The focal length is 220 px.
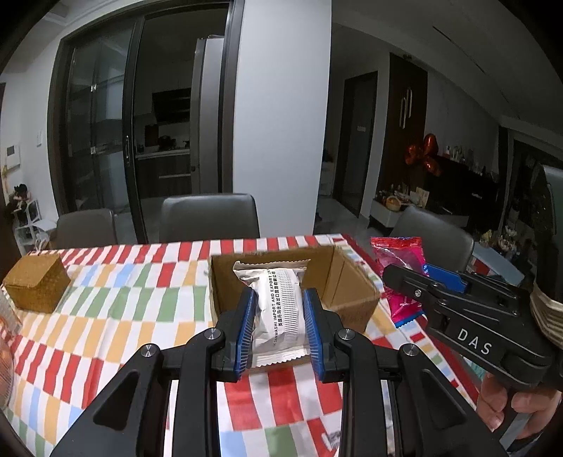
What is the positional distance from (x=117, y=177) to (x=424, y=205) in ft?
10.55

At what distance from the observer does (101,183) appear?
120.4 centimetres

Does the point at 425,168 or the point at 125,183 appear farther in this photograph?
the point at 425,168

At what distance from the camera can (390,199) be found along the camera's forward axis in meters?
2.15

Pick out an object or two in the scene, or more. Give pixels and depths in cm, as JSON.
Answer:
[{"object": "silver pack", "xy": [277, 309], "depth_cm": 11.3}, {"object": "striped counter", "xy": [105, 316], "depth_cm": 34.7}, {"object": "open box", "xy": [355, 291], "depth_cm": 34.1}]

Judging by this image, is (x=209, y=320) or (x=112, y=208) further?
(x=112, y=208)

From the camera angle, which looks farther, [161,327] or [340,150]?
[340,150]

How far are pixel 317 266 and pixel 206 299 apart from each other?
0.25m

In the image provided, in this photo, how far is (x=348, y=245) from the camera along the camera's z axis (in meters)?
0.71

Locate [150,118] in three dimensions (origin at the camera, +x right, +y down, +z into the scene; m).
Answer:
(-2.074, -1.952, 2.650)

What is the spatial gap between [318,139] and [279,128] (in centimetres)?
27.3

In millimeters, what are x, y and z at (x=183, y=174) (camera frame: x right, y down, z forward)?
(-1459, -998, 2993)

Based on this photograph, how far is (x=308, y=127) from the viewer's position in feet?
4.12

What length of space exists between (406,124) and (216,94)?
2162 mm

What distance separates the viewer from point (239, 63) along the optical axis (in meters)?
0.96

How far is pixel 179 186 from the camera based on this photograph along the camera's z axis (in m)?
3.06

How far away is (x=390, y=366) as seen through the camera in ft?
0.20

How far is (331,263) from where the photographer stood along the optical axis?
0.41 meters
